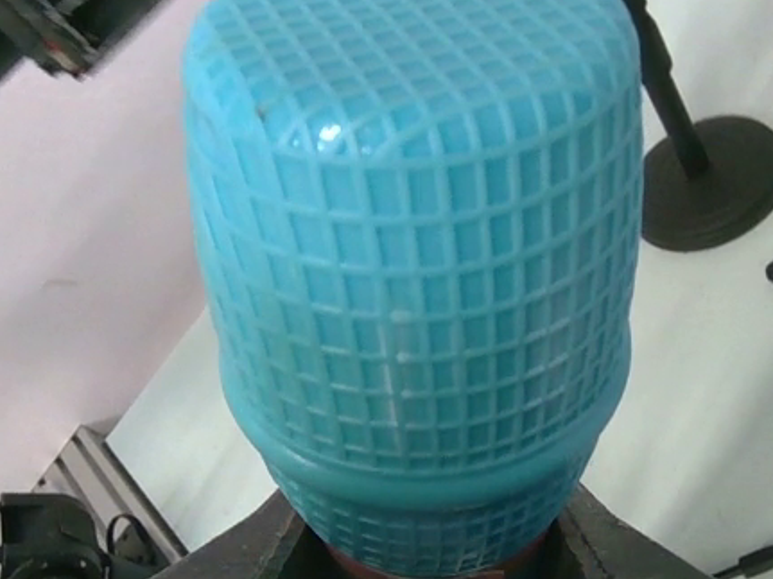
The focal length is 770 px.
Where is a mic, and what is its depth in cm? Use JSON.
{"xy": [415, 151], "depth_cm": 5.5}
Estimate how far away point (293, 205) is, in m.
0.058
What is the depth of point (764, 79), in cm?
55.8
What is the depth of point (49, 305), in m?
0.800
